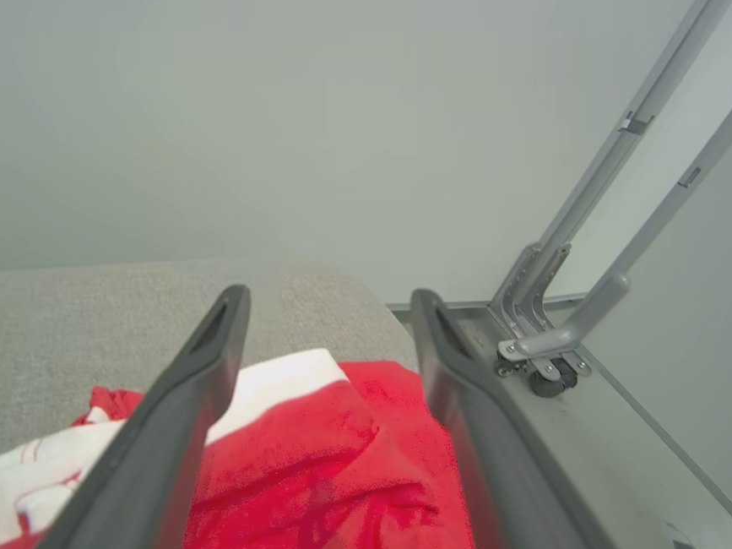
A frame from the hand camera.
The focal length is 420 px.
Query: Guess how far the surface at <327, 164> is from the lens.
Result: 549mm
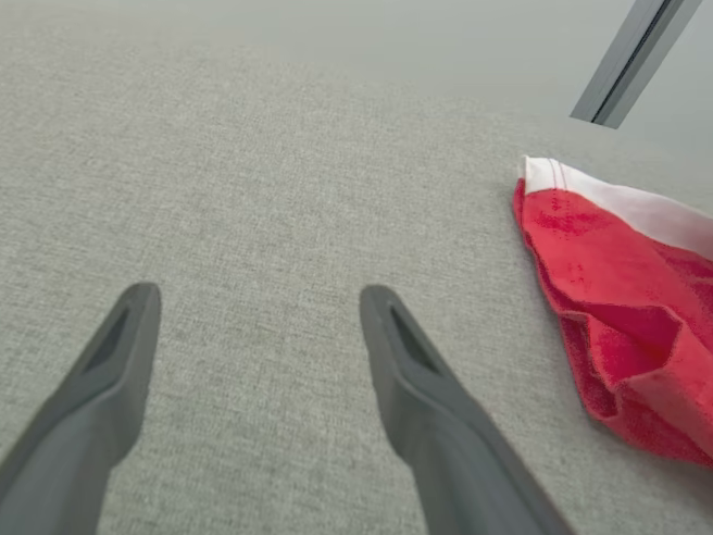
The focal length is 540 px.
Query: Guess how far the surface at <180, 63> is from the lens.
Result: 328mm
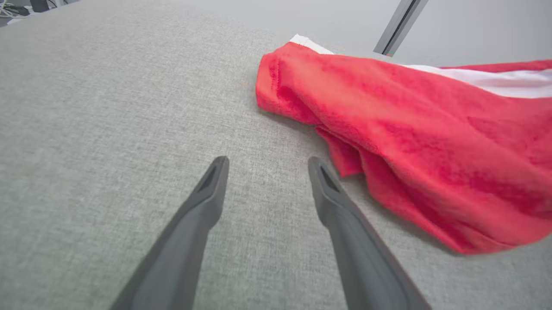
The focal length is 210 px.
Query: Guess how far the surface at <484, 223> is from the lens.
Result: 114mm
